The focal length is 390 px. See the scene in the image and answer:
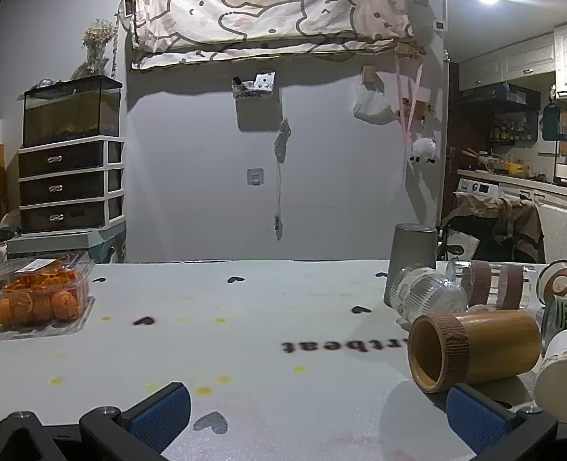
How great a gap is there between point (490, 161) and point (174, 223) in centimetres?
274.7

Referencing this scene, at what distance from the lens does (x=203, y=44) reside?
118.6cm

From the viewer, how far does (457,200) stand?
133.2 cm

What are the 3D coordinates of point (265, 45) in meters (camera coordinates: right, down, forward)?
(-0.070, -0.626, 1.204)

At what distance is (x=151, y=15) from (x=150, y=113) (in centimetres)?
36.1

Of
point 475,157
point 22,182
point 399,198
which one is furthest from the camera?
point 475,157

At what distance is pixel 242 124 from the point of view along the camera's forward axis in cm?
128.8

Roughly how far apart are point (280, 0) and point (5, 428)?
1.399 m

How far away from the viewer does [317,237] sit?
1364mm

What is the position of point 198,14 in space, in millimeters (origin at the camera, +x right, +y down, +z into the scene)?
(-304, -755, 1176)

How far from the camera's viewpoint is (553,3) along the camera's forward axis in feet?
4.956

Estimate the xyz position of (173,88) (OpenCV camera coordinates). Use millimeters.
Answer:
(-383, -500, 1253)

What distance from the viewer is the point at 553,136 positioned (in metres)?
2.452

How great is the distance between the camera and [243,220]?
1348 mm

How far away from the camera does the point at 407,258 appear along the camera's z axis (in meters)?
0.511

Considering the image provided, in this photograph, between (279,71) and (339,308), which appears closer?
(339,308)

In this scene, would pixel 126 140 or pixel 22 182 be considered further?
pixel 126 140

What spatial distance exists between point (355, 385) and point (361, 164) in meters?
1.076

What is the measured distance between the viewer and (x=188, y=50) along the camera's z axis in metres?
1.190

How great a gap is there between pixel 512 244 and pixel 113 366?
1445 mm

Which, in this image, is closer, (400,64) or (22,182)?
(22,182)

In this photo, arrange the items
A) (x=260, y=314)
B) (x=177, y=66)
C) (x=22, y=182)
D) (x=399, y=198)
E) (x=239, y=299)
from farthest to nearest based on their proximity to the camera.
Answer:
(x=399, y=198) > (x=177, y=66) > (x=22, y=182) > (x=239, y=299) > (x=260, y=314)

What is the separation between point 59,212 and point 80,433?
1205 millimetres
